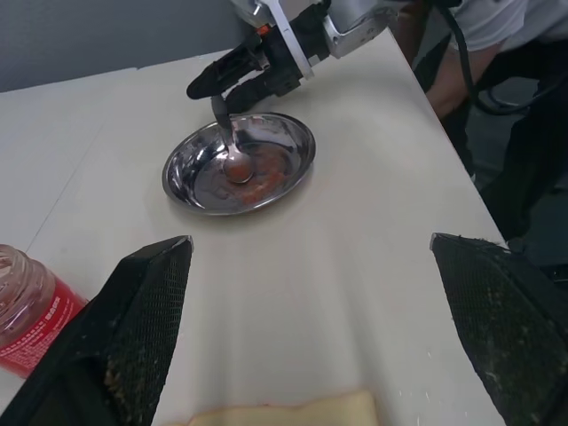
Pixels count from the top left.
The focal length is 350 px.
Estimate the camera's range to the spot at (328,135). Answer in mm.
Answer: The spot at (328,135) sits about 348 mm away.
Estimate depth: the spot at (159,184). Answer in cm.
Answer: Roughly 35.1 cm.
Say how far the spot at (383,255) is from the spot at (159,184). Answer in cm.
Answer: It comes to 23.1 cm.
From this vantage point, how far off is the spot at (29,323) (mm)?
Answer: 189 mm.
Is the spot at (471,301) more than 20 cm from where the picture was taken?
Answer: No
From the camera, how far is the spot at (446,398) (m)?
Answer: The depth is 0.176 m.
